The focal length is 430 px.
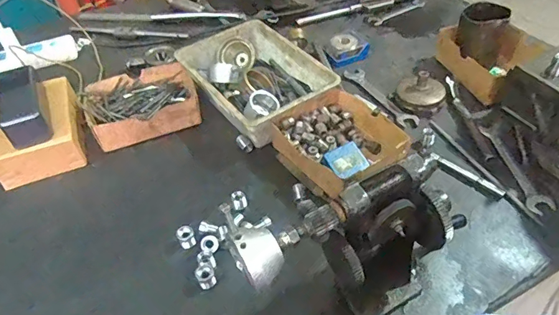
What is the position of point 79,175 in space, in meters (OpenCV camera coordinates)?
(-0.296, 0.026, 0.642)

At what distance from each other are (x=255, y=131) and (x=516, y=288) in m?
0.39

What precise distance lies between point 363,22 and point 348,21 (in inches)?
1.44

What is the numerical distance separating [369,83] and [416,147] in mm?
174

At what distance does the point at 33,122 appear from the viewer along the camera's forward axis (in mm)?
593

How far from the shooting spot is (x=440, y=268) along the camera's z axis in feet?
1.66

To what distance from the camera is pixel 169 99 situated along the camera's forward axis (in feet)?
2.35

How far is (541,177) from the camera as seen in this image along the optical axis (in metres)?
0.59

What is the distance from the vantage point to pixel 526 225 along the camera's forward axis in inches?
21.29

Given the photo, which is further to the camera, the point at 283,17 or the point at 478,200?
the point at 283,17

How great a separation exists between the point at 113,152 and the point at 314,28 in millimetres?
478

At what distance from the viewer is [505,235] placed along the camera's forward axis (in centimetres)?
53.5

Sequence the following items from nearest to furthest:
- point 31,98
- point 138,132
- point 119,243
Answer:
point 119,243
point 31,98
point 138,132

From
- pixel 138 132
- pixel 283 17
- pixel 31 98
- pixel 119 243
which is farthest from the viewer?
pixel 283 17

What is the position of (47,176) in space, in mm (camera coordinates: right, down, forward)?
(-339, 28, 632)

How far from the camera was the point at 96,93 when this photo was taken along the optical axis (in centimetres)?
70.7

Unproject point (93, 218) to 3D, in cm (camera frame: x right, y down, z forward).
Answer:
(-24.9, 8.2, 58.0)

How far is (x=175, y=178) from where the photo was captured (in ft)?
2.09

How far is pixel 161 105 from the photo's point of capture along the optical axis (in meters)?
0.70

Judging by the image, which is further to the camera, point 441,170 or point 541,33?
point 541,33

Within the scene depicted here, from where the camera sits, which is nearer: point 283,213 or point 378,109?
point 283,213

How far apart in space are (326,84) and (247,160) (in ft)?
0.56

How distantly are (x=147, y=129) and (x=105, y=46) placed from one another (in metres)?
0.33
